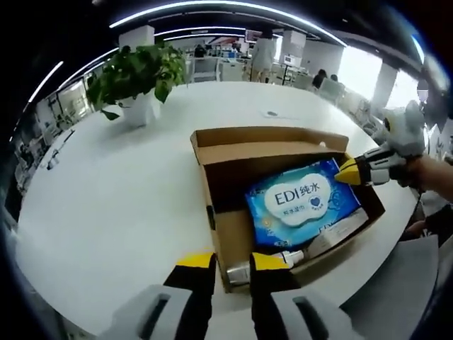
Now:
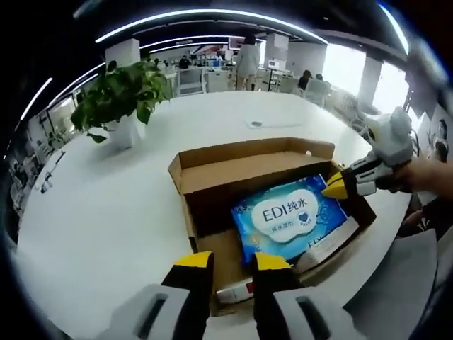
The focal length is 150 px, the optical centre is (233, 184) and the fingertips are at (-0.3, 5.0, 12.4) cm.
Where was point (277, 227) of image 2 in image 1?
[288, 211]
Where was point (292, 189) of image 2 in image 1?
[305, 173]
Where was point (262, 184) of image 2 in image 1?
[276, 167]
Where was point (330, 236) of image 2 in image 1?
[342, 222]
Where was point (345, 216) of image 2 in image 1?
[358, 203]
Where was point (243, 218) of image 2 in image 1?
[256, 201]
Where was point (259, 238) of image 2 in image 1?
[271, 220]
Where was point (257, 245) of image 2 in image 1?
[268, 228]
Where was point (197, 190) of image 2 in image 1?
[217, 162]
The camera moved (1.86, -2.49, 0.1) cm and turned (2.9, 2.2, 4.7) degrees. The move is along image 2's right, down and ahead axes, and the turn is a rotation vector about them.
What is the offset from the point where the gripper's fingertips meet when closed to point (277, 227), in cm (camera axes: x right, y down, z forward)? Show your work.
Match in image 1: (288, 211)
Lens distortion: too large to triangulate
Depth by eye ≈ 20.3 cm
Right of the camera ≈ 6.2 cm
Down from the camera ≈ 6.2 cm
From the fingertips = (right, down, depth) − fingertips = (6.2, 6.2, 20.3) − (-0.3, 5.0, 12.4) = (6.5, 1.2, 7.9) cm
Would the fingertips close on that exact spot? no
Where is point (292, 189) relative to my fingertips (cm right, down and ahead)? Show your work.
Match in image 1: (305, 173)
Lens distortion: too large to triangulate
Depth by eye ≈ 23.3 cm
Right of the camera ≈ 9.7 cm
Down from the camera ≈ 0.8 cm
From the fingertips = (right, down, depth) − fingertips = (9.7, 0.8, 23.3) − (-0.3, 5.0, 12.4) = (10.0, -4.2, 10.9) cm
Would the fingertips close on that exact spot? no
